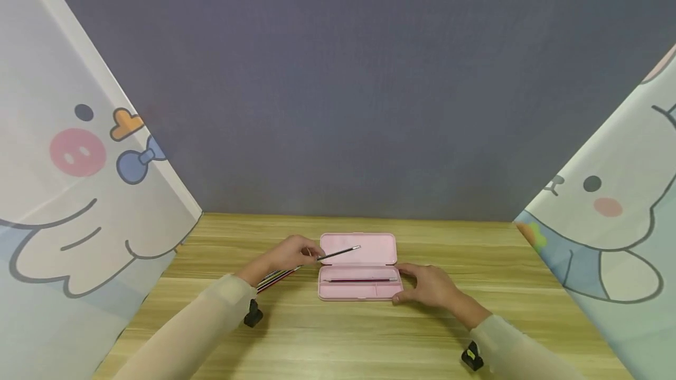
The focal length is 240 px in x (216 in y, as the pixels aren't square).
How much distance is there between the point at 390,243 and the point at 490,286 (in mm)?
259

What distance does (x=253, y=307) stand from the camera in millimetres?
429

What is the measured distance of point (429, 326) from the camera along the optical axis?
0.51m

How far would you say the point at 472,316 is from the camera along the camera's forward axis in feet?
1.39

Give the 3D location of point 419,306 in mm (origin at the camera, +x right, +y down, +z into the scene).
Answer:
(180, 294, 541)

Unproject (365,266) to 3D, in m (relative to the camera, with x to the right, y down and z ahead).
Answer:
(0.064, 0.215, 0.605)

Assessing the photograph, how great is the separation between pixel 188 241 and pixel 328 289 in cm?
41.6

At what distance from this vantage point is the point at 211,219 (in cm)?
73.6

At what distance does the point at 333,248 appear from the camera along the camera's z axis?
60.5cm

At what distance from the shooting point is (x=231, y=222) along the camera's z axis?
71.8 cm

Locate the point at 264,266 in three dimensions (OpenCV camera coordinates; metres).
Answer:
(-0.145, 0.162, 0.455)

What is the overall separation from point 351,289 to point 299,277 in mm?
133

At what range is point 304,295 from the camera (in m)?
0.56

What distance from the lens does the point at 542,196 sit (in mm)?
664

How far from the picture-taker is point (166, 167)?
23.31 inches
